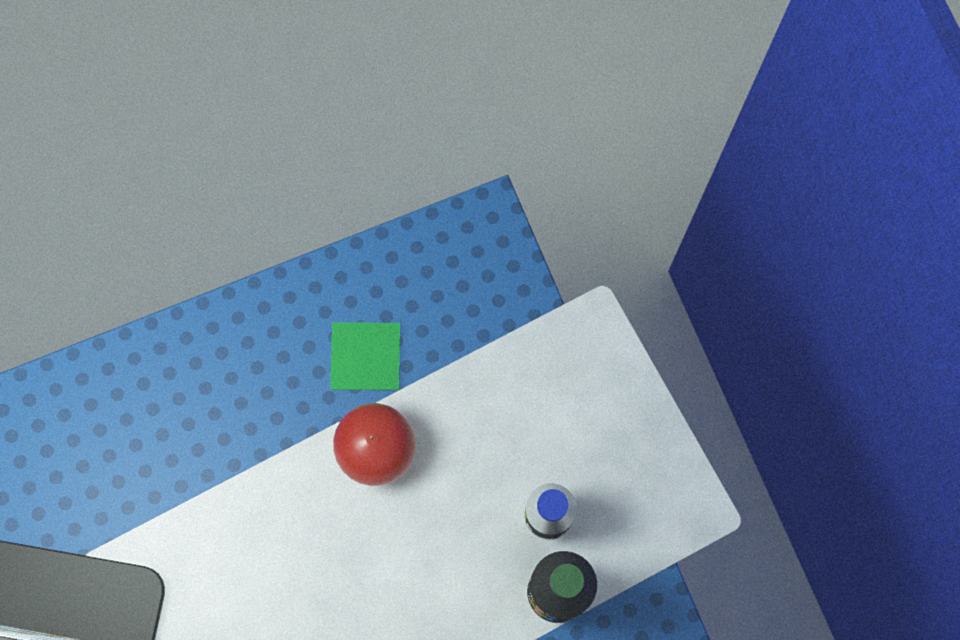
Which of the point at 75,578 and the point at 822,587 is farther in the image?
the point at 822,587

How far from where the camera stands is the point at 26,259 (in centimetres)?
257.5

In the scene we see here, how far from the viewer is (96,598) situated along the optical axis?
1570 mm

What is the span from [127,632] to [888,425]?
0.86 m

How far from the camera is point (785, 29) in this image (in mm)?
1592

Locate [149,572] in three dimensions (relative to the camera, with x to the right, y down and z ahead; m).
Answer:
(-0.335, 0.256, 1.576)

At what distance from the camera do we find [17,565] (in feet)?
5.18

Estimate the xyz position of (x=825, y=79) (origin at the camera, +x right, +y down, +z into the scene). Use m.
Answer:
(0.342, -0.238, 1.537)

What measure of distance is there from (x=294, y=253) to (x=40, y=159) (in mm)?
462

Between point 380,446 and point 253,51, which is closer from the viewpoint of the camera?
point 380,446

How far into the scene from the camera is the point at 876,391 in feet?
5.77

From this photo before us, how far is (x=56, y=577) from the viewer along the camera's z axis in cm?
157.5

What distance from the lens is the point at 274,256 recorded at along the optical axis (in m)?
2.58

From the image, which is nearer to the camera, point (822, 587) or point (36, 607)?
point (36, 607)

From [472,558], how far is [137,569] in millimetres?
340

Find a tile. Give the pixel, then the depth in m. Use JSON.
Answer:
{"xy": [365, 356], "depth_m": 1.633}

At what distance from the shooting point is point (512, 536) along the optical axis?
1.59 m

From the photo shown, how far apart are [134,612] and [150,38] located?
136.2 centimetres
